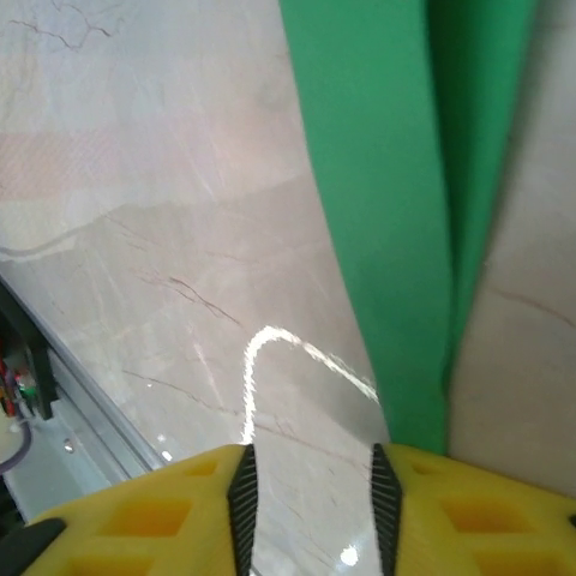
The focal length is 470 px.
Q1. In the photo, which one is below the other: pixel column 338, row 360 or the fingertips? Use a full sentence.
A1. In the photo, the fingertips are below pixel column 338, row 360.

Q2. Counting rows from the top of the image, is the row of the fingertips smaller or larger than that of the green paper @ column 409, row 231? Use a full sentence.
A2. The row number is larger for the fingertips.

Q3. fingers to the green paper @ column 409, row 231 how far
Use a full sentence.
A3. The green paper @ column 409, row 231 is located 5.1 cm from the end effector's fingertips.

